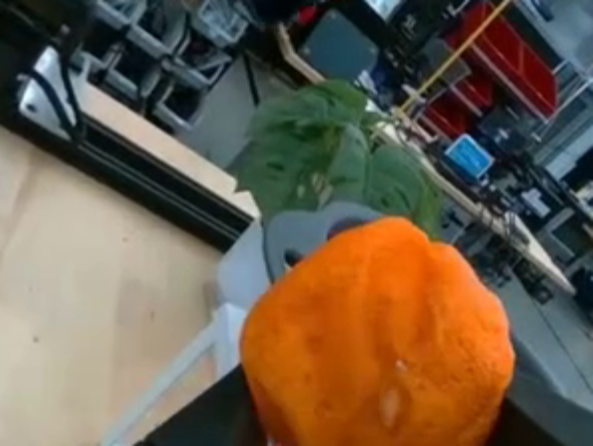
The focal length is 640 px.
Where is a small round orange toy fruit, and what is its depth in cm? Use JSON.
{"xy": [374, 341], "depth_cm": 8.4}
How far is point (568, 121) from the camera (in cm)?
543.9
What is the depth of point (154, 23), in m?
2.12
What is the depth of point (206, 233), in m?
0.67
